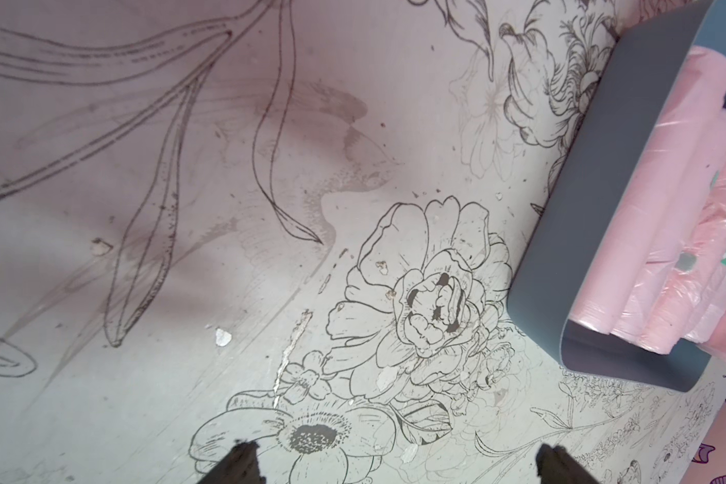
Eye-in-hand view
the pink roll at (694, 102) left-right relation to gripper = right
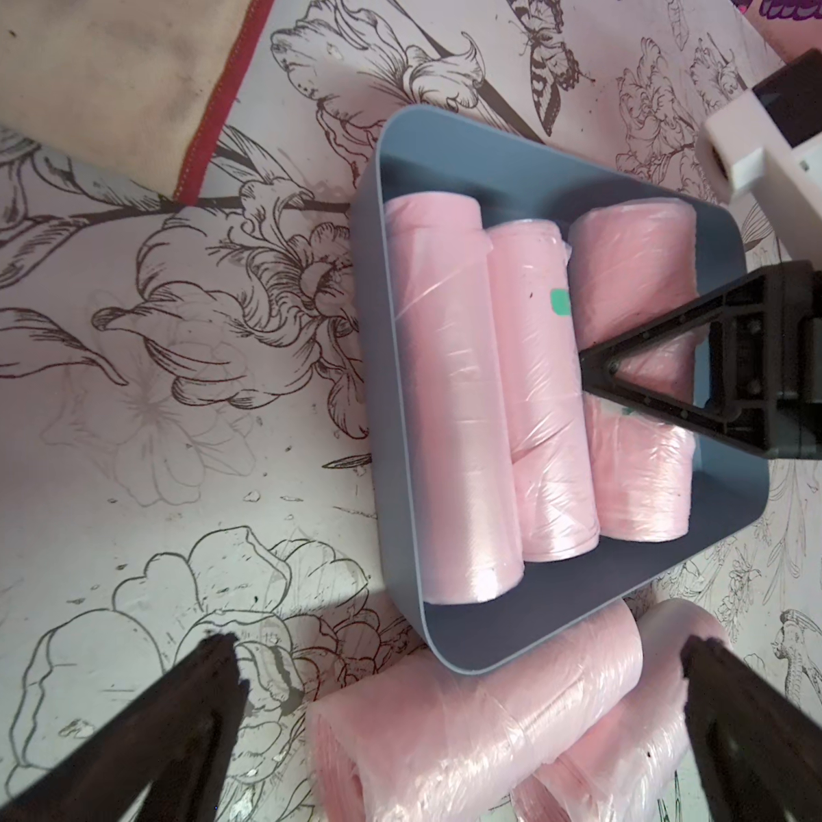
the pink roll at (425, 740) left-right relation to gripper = left
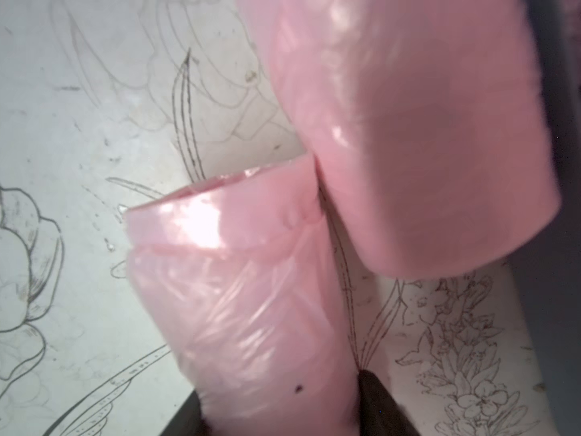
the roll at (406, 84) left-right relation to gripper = right
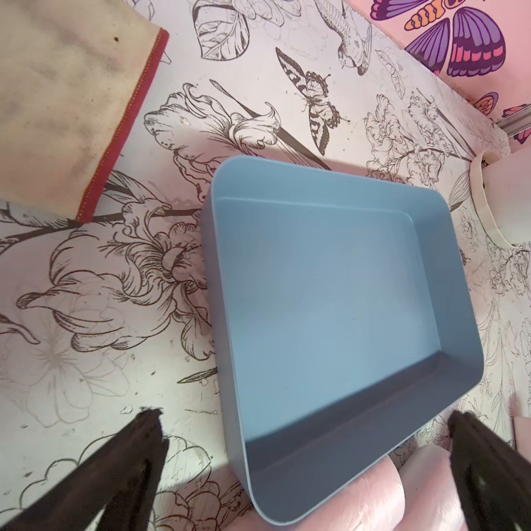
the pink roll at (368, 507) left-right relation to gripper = right
